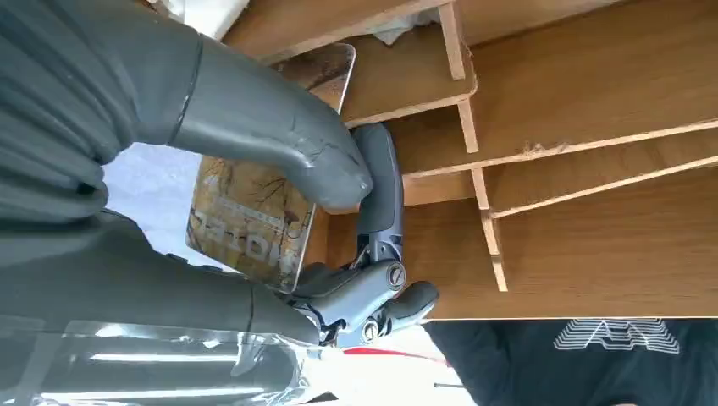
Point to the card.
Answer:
(254, 211)

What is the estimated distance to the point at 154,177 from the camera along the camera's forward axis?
2082 mm

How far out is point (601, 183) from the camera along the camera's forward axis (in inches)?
5.06

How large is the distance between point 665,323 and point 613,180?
0.779 meters

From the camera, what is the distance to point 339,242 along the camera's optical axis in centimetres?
20.7

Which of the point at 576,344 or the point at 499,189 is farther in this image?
the point at 576,344

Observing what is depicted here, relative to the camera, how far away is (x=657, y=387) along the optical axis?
0.652 meters

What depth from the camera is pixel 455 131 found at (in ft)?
0.442

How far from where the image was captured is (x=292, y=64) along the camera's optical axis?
0.138 meters

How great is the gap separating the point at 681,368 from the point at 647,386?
0.261 ft

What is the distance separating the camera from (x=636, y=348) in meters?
0.670

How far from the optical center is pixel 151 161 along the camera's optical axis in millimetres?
1934

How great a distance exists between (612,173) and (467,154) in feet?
0.169

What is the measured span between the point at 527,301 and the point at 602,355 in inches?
25.15

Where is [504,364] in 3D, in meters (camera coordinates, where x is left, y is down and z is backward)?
(-0.258, 0.283, -0.649)

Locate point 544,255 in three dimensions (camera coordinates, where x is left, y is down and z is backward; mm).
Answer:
(-98, 27, -195)
